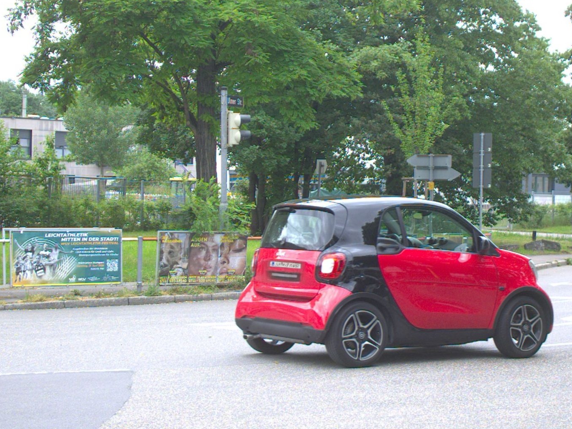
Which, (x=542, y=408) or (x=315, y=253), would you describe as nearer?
(x=542, y=408)

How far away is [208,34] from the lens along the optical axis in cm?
2877

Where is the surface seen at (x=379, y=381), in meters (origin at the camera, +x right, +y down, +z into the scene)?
(0.77, 1.37, 11.92)

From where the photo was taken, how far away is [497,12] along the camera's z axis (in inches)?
1978

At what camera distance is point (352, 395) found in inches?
435

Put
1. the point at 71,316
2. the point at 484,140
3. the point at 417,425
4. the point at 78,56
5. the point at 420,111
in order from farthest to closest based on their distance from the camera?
the point at 484,140 → the point at 420,111 → the point at 78,56 → the point at 71,316 → the point at 417,425

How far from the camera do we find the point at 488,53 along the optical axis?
49.3 metres

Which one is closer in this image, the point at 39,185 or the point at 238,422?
the point at 238,422

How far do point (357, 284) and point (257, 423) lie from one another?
3.19 meters

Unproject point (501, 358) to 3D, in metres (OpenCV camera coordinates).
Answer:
(1.98, 1.32, 13.29)

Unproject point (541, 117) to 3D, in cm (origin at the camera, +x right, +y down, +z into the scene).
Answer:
(843, -319, 4781)

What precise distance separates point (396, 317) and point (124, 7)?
1705 centimetres

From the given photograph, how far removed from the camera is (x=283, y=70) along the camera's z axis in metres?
29.5

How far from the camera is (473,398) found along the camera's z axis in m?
10.9

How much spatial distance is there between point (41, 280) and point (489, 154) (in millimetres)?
24153

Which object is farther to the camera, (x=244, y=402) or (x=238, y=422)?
(x=244, y=402)

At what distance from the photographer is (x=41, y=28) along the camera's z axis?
28.8 m

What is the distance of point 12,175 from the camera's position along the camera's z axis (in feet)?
156

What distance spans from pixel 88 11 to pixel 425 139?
16.3 meters

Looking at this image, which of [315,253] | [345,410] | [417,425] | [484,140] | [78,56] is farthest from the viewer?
[484,140]

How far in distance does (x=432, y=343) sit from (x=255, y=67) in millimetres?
17296

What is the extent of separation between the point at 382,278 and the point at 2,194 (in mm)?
35967

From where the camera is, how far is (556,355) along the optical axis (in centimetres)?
1431
